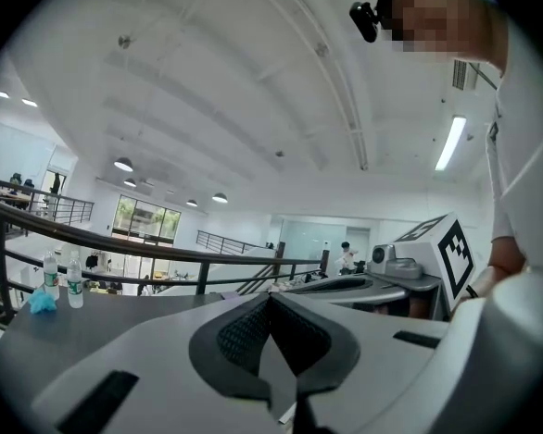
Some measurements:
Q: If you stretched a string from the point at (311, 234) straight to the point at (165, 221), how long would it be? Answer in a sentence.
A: Measured in 3D, the distance from the point at (311, 234) to the point at (165, 221) is 7.13 m.
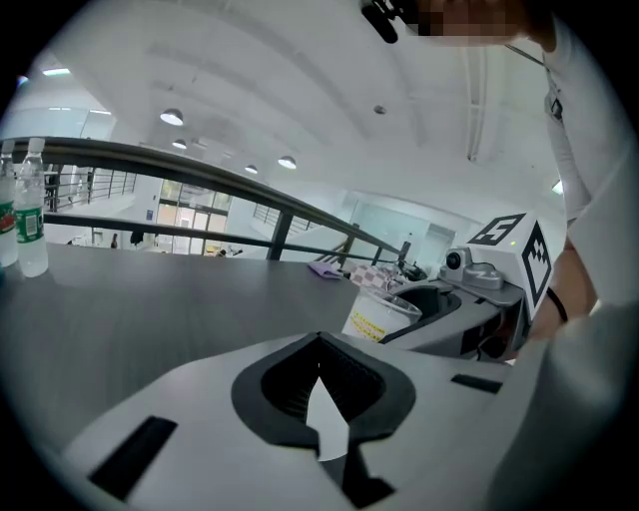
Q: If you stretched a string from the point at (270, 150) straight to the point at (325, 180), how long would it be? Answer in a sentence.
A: Measured in 3D, the distance from the point at (270, 150) to the point at (325, 180) is 2.78 m.
